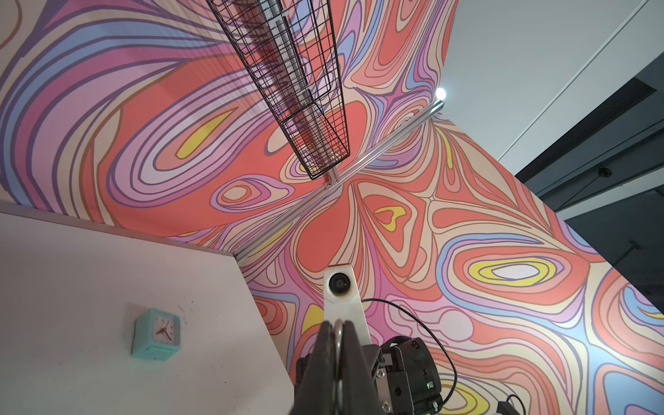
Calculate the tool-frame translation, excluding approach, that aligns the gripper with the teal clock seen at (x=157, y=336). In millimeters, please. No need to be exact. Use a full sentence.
Move the gripper 276 mm to the left and 251 mm down.
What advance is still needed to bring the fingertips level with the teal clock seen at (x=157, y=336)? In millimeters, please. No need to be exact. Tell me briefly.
182 mm or so.
